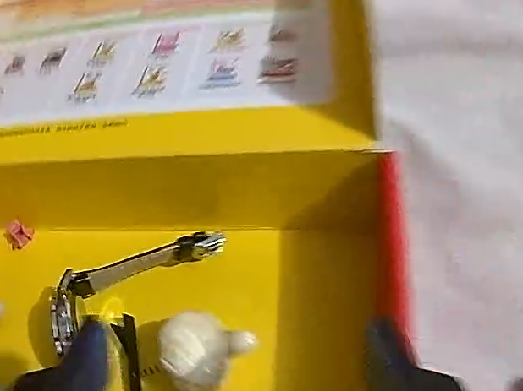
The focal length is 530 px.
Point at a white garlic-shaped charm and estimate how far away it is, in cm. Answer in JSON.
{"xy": [197, 348], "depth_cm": 18.0}
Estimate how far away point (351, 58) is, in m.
0.237
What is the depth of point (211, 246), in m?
0.226
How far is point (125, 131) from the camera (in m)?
0.228
